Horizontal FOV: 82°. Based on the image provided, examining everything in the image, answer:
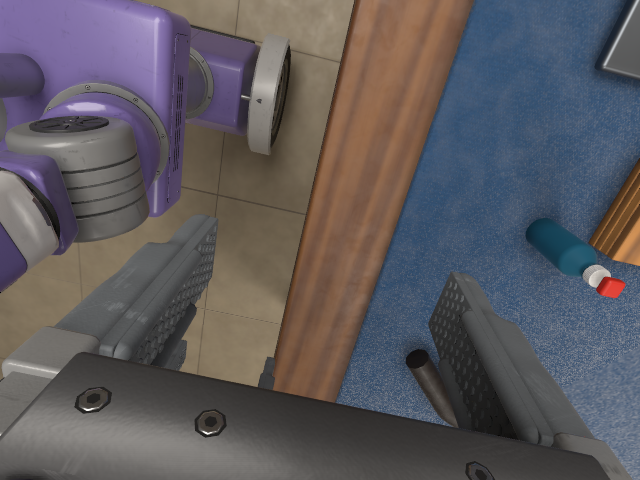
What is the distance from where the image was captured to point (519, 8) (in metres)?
0.557

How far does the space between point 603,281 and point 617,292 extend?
0.93 inches

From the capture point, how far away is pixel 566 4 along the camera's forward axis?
1.814 feet

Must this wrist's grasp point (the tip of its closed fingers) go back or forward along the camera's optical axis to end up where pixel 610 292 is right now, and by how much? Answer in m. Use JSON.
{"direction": "forward", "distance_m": 0.376}

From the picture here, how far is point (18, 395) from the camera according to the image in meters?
0.064

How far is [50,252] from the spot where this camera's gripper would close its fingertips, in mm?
273

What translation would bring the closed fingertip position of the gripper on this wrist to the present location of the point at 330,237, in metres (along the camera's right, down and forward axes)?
(0.018, -0.019, 0.597)

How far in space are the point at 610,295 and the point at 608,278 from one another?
26 mm

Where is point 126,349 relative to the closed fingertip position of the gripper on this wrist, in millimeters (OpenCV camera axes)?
(-45, 10, -74)

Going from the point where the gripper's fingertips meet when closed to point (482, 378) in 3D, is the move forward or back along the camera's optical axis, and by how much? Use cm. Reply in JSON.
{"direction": "back", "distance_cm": 4.3}

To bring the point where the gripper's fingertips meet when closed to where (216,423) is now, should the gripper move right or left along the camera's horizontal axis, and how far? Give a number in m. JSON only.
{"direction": "left", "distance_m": 0.019}

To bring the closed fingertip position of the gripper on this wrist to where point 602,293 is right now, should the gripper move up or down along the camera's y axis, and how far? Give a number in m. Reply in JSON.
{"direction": "down", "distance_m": 0.064}

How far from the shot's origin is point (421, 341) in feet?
2.742

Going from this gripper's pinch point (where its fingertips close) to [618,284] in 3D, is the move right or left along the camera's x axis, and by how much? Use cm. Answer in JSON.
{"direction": "right", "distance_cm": 42.2}

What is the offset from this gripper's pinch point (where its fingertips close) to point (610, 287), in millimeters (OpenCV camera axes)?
(412, 54, 373)

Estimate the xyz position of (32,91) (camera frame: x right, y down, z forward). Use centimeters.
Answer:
(-38.7, -20.0, 49.4)

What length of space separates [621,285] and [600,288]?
0.082 feet

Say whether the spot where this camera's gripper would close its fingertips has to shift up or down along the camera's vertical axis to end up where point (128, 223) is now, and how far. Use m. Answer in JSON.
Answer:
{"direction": "up", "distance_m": 0.032}

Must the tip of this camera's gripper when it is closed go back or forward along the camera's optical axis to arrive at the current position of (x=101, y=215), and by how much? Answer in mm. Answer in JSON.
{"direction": "forward", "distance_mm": 217}

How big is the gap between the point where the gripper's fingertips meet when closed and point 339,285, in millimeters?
653
